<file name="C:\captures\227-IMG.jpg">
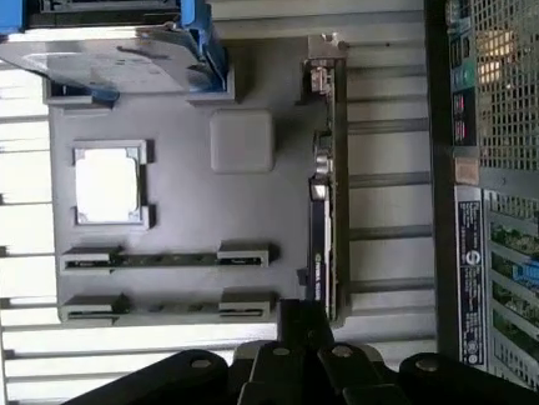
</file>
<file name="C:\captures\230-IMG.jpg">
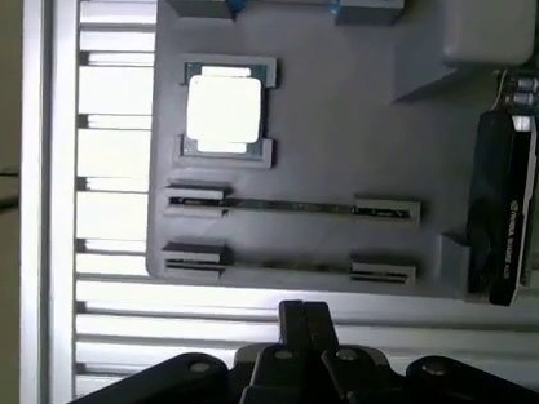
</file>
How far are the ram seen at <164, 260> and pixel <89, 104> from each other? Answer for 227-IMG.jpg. 4.7 inches
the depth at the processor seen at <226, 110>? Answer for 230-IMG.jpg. 11.4 inches
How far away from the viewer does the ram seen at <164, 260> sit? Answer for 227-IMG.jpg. 13.9 inches
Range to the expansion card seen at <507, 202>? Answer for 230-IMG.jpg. 9.1 inches
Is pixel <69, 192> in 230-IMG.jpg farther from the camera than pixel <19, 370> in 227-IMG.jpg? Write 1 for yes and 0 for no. 0
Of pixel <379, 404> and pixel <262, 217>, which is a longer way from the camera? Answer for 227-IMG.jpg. pixel <262, 217>
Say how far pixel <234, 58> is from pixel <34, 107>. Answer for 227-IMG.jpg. 6.1 inches
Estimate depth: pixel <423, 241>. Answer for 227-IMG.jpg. 14.5 inches
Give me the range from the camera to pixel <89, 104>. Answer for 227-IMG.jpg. 12.7 inches
